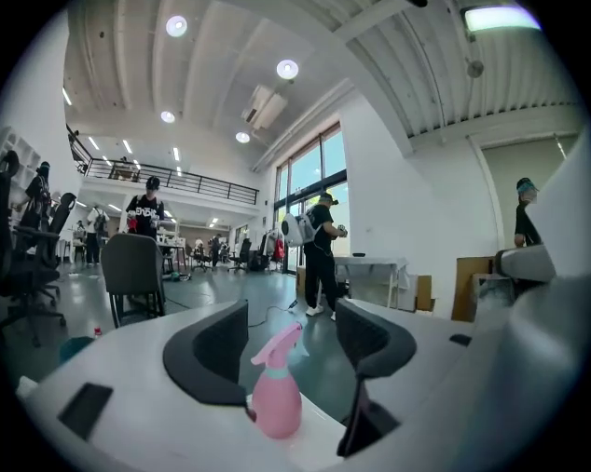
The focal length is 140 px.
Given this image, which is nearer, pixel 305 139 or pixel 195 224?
pixel 305 139

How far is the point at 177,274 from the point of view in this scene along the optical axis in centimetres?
238.2

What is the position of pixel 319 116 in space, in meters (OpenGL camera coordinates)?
(0.748, 3.693, -3.513)

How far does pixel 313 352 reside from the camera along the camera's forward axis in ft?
3.020

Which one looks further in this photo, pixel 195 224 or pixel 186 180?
pixel 195 224

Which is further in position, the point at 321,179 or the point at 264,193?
the point at 264,193

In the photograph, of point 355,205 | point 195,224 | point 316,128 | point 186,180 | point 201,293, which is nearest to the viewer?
point 201,293

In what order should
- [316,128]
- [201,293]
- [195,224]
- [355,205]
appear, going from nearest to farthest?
[201,293]
[355,205]
[316,128]
[195,224]

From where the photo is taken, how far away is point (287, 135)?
4.295m

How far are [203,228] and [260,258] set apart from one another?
13.534 ft

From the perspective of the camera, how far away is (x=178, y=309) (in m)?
1.226

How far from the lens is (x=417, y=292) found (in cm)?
155.4

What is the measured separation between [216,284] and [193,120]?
6.751m

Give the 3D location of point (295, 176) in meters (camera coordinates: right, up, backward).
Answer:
(-0.015, 2.227, -4.970)

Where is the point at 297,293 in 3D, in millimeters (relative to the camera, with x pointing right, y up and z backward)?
(45, -1087, -2522)

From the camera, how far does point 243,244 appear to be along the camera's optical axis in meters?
4.714

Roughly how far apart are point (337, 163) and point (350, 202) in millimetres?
1479

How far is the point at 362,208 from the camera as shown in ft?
8.136

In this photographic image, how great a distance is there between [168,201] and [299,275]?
17.847ft

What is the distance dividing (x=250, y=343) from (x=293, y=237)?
1105 mm

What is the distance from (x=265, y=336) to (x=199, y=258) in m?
4.227

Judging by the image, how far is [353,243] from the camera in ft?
8.359

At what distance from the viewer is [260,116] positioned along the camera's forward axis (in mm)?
3795
